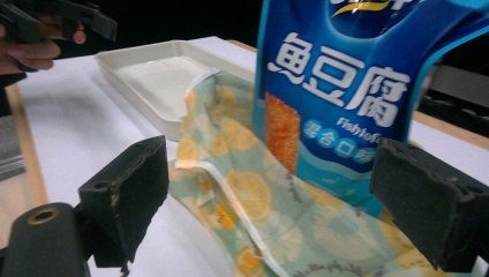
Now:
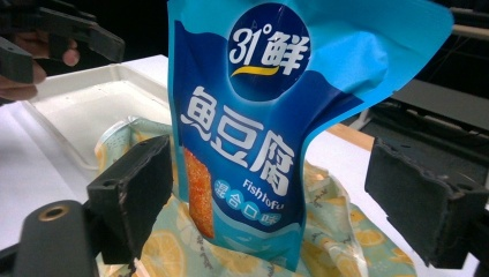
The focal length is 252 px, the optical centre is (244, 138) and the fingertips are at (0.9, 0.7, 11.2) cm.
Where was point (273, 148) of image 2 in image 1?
[377, 81]
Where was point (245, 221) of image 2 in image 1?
[336, 159]
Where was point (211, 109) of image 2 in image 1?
[305, 53]
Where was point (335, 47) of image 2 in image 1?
out of view
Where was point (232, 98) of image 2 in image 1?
[332, 37]
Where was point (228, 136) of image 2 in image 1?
[326, 75]
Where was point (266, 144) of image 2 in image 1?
[367, 81]
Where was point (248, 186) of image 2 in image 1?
[343, 123]
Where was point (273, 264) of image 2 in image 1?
[358, 209]
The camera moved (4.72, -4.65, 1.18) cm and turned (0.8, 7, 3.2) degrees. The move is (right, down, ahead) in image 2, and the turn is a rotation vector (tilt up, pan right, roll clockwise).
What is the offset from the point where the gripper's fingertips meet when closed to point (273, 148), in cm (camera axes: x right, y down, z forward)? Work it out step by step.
Same point in image 1: (377, 81)
Lens distortion: small
Corrected for the turn = (377, 81) rotated by (-0.8, -7, -3.2) degrees = (336, 82)
Disparity in y = 82 - 148 = -66 px
Pixels from centre = 82 - 138 = -56 px
Depth = (focal length * move down - pixels from centre * move ahead) / disparity = (252 * (-4.65) - (-56) * 1.18) / (-66) = (-1171.8 - (-66.08)) / (-66) = -1105.72 / (-66) = 16.8 cm
Right of the camera = (x - centre x) * depth / focal length = (273 - 244) * 16.8 / 252 = 1.9 cm
Down from the camera = (y - centre y) * depth / focal length = (148 - 138) * 16.8 / 252 = 0.7 cm
From the fingertips = (right, down, depth) - fingertips = (1.9, 0.7, 16.8) - (0.9, 0.7, 11.2) = (1.0, 0.0, 5.6) cm
Between the fingers? no
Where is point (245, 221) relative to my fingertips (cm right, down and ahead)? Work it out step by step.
Same point in image 1: (336, 159)
Lens distortion: small
Corrected for the turn = (336, 159) rotated by (-0.8, -7, -3.2) degrees = (304, 158)
Disparity in y = 158 - 221 = -63 px
Pixels from centre = 158 - 138 = 20 px
Depth = (focal length * move down - pixels from centre * move ahead) / disparity = (252 * (-4.65) - 20 * 1.18) / (-63) = (-1171.8 - 23.6) / (-63) = -1195.4 / (-63) = 19.0 cm
Right of the camera = (x - centre x) * depth / focal length = (245 - 244) * 19.0 / 252 = 0.1 cm
Down from the camera = (y - centre y) * depth / focal length = (221 - 138) * 19.0 / 252 = 6.3 cm
From the fingertips = (right, down, depth) - fingertips = (0.1, 6.3, 19.0) - (0.9, 0.7, 11.2) = (-0.8, 5.6, 7.8) cm
Between the fingers? no
